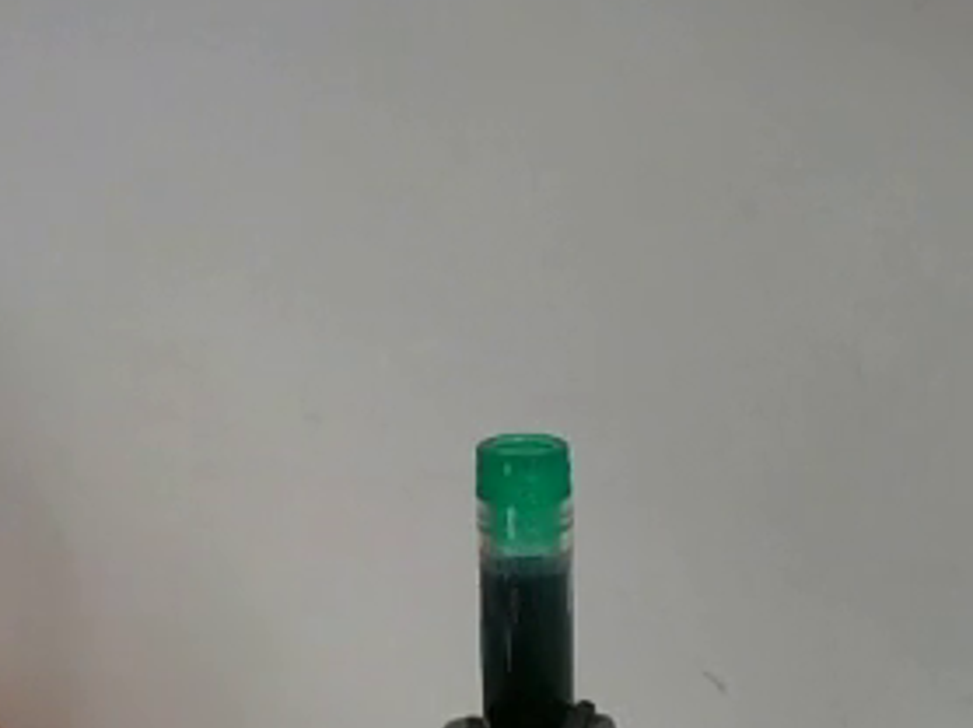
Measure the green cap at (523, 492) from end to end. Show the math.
True size: about 1.1 cm
Endpoints: (523, 435), (523, 554)
Apparent size = 554 - 435 = 119 px
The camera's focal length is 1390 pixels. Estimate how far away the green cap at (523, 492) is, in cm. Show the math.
Distance from the camera = focal length * true size / apparent size = 1390 * 1.1 / 119 = 12.8 cm
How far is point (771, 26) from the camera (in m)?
0.42
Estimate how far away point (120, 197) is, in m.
0.44
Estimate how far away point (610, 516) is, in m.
0.39
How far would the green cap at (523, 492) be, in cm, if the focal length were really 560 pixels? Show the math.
Distance from the camera = focal length * true size / apparent size = 560 * 1.1 / 119 = 5.2 cm
